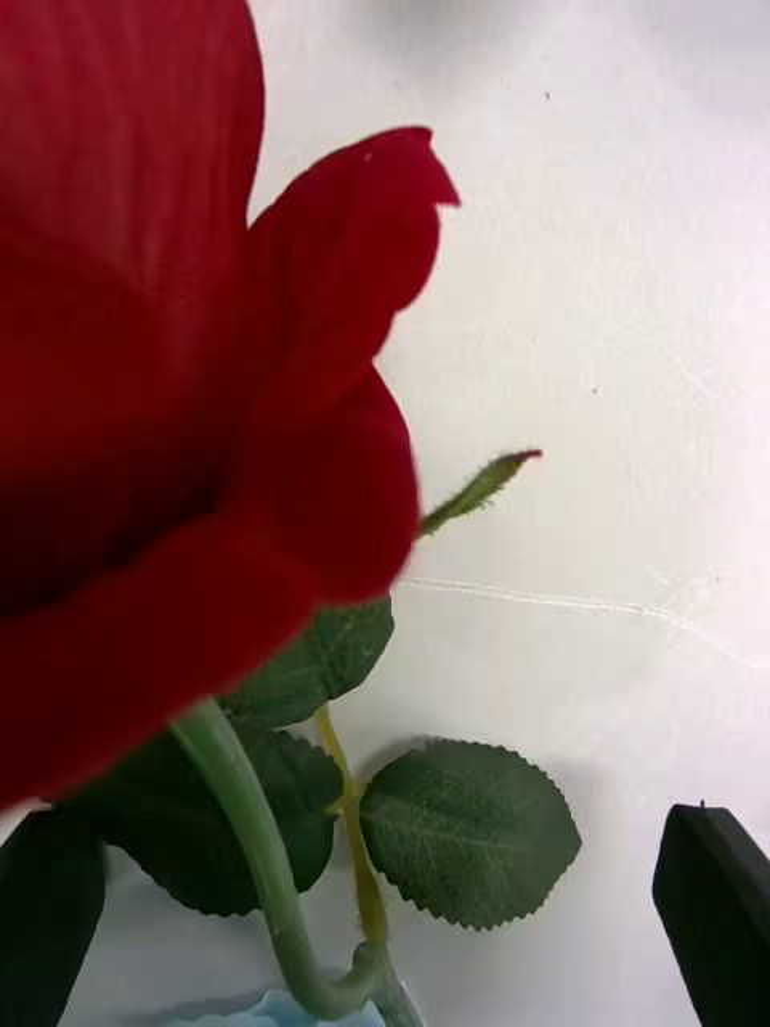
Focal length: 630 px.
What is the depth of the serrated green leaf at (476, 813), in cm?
12.0
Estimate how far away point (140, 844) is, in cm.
9.8
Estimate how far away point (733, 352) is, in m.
0.122
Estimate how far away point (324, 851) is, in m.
0.110
